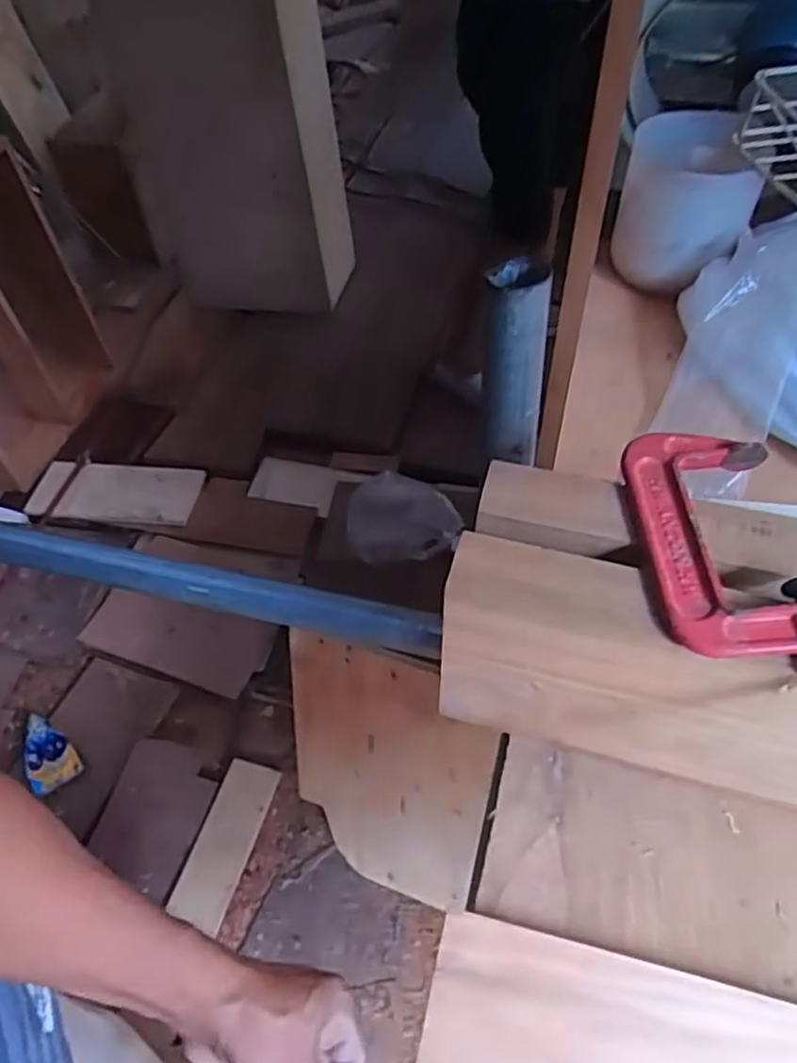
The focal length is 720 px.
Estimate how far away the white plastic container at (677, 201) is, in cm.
84.5
